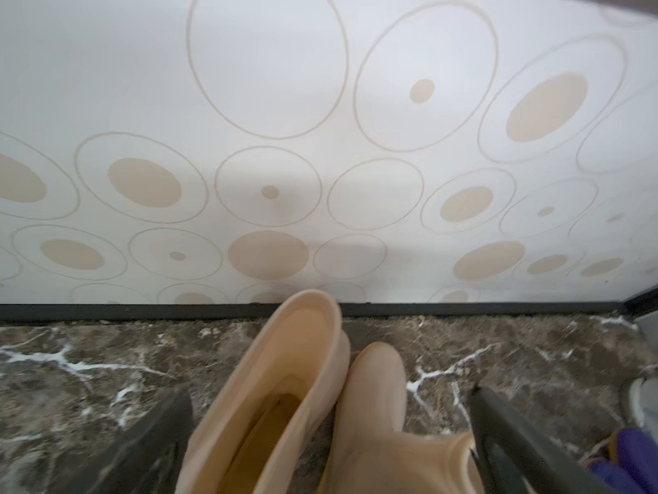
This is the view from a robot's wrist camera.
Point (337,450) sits 31.2 cm from the camera.
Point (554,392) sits 43.7 cm from the camera.
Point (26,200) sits 25.4 cm from the camera.
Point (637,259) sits 46.0 cm from the camera.
